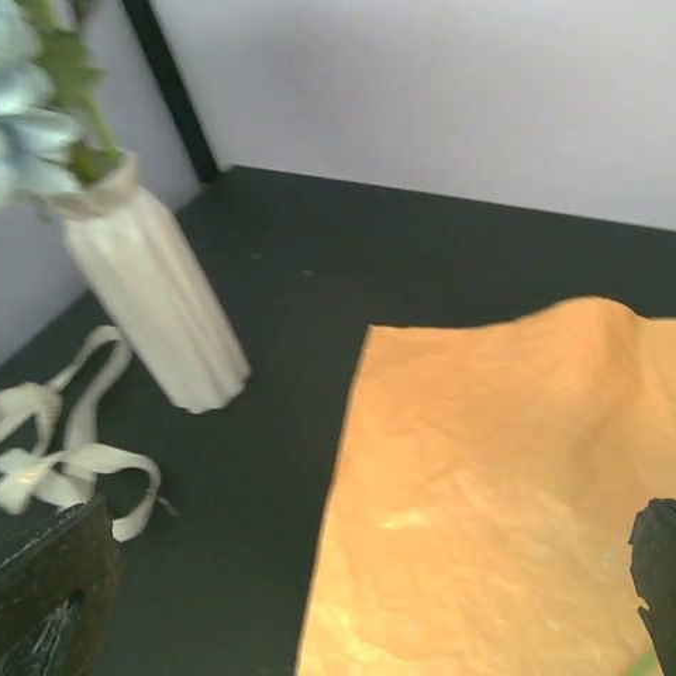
What is the position of the vase relative to the gripper's fingertip point, as x, y, z in centimeters with camera axes x right, y down, z forward?
=> (-16.7, -10.3, 29.7)
